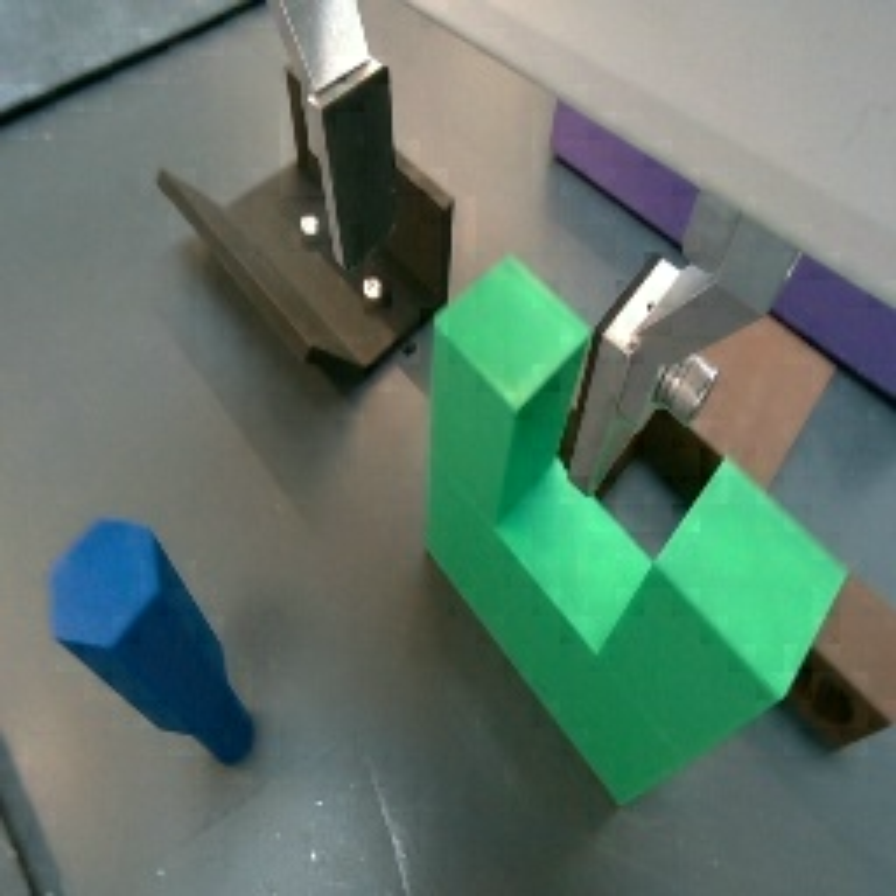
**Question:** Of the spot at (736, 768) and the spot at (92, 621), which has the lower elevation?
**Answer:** The spot at (736, 768).

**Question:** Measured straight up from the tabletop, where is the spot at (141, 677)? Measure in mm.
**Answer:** 83 mm.

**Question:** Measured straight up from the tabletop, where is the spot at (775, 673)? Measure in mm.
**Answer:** 100 mm.

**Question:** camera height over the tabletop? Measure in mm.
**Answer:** 203 mm.

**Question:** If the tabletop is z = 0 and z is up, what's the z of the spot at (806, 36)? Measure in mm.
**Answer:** 176 mm.

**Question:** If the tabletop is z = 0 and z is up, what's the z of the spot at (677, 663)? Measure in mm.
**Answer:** 81 mm.

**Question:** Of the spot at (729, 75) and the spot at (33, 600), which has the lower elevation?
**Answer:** The spot at (33, 600).

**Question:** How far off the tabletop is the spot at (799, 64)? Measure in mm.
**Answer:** 175 mm.

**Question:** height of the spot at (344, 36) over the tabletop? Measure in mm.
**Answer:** 141 mm.

